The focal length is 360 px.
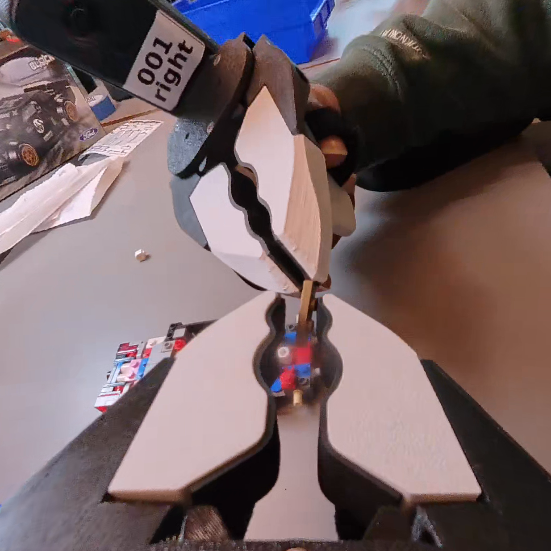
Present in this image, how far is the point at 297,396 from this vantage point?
19.3 centimetres

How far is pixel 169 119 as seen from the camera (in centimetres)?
64.3

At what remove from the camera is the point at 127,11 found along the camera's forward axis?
0.179 metres

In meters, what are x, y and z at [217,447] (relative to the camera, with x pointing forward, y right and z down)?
(0.067, -0.011, 0.034)

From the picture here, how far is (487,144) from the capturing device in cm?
32.1

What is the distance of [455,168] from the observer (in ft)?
1.043

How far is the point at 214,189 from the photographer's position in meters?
0.178

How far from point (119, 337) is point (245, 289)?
10.8 cm

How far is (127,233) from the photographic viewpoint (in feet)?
1.355

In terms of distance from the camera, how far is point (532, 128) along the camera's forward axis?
339 mm

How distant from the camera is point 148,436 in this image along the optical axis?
0.070 m

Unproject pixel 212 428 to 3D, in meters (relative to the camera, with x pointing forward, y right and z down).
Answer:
(0.072, -0.013, 0.032)

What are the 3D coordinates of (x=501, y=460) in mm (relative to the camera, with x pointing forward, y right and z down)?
(61, 43, 36)
